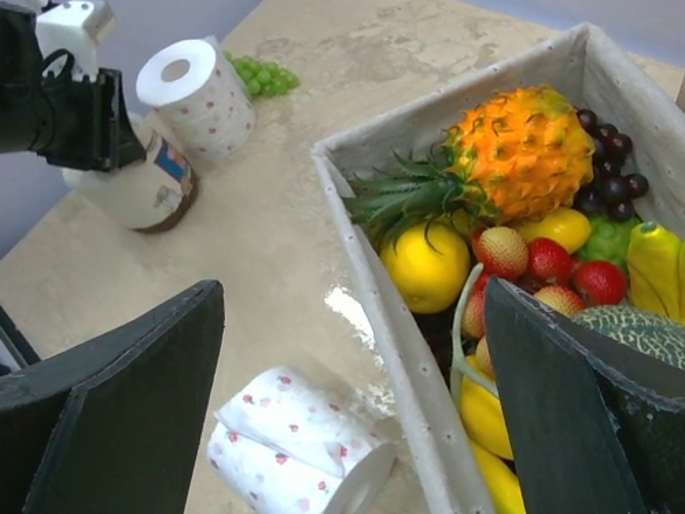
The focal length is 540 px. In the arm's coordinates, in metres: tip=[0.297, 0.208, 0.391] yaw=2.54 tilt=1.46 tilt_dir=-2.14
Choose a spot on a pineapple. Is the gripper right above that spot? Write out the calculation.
Pineapple: pixel (515, 161)
Where the gripper would land: (455, 447)
Offset right in the image ~ 0.065 m
Offset up in the image ~ 0.173 m
Image right, in the arm's axes = (cos(yaw), sin(yaw)) = (cos(2.54), sin(2.54)) = (-0.824, 0.566)
Image up, in the arm's axes = (-sin(yaw), cos(yaw)) = (-0.566, -0.824)
Move = offset right * image right + offset up * image up = 0.065 * (-0.824, 0.566) + 0.173 * (-0.566, -0.824) = (-0.151, -0.106) m
Target = tip + move = (0.297, 0.208) + (-0.151, -0.106) = (0.146, 0.102) m
Distance to move = sqrt((-0.151)**2 + (-0.106)**2) = 0.184 m
Lined up (within 0.02 m)? 0.184 >= 0.02, so no
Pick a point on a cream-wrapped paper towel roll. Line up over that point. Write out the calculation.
Cream-wrapped paper towel roll: pixel (301, 459)
Where the gripper would land: (455, 447)
Offset right in the image ~ -0.117 m
Offset up in the image ~ 0.005 m (measured parallel to the ground, though from here the point appears below the landing spot)
Image right, in the arm's axes = (cos(yaw), sin(yaw)) = (cos(2.54), sin(2.54)) = (-0.824, 0.566)
Image up, in the arm's axes = (-sin(yaw), cos(yaw)) = (-0.566, -0.824)
Move = offset right * image right + offset up * image up = -0.117 * (-0.824, 0.566) + 0.005 * (-0.566, -0.824) = (0.094, -0.070) m
Target = tip + move = (0.297, 0.208) + (0.094, -0.070) = (0.391, 0.138) m
Distance to move = sqrt(0.094**2 + (-0.070)**2) = 0.117 m
Already lined up (within 0.02 m)? 0.117 >= 0.02, so no
